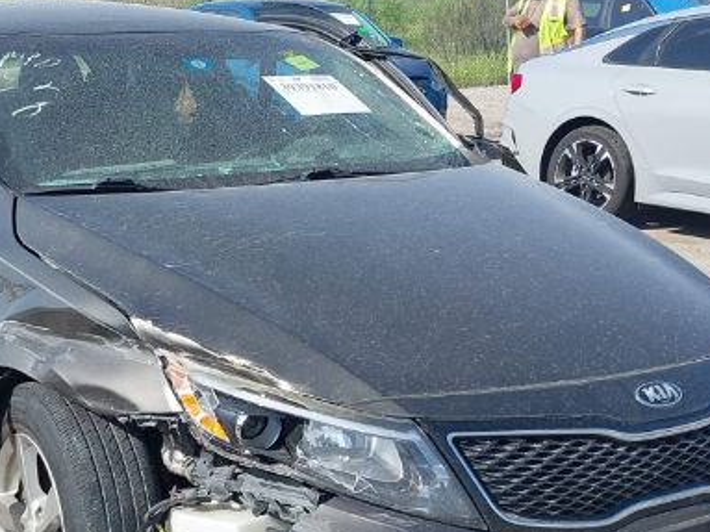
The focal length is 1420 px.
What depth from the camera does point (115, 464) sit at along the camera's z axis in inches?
126

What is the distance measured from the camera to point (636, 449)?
316 centimetres

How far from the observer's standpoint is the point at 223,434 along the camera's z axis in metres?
3.05

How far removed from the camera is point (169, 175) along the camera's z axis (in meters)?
4.12

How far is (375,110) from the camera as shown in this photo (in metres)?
4.86

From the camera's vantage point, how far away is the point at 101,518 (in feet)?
10.3

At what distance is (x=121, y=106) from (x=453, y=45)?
2338 cm

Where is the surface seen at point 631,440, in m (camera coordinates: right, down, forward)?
(0.59, 0.38, 3.15)

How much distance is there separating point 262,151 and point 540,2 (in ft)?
31.7

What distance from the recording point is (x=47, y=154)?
4.06 m

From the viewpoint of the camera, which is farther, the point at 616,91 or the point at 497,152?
the point at 616,91

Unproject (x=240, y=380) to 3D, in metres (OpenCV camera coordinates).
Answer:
(-0.25, 0.25, 3.09)

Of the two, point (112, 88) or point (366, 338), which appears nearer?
point (366, 338)

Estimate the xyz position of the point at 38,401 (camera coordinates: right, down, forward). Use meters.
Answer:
(-0.77, 0.33, 3.39)

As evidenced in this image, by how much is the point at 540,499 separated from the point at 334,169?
1616mm

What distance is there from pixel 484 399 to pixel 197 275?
0.78 meters

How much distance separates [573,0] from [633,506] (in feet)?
35.3

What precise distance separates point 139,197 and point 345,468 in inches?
49.7

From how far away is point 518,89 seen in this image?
10373 mm

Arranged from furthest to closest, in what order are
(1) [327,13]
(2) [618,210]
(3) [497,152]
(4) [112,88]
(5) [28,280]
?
(1) [327,13] > (2) [618,210] > (3) [497,152] > (4) [112,88] > (5) [28,280]

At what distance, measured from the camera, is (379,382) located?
3069 mm

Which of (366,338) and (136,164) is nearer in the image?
(366,338)

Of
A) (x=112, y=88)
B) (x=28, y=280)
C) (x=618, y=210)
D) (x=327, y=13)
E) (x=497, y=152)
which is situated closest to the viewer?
(x=28, y=280)
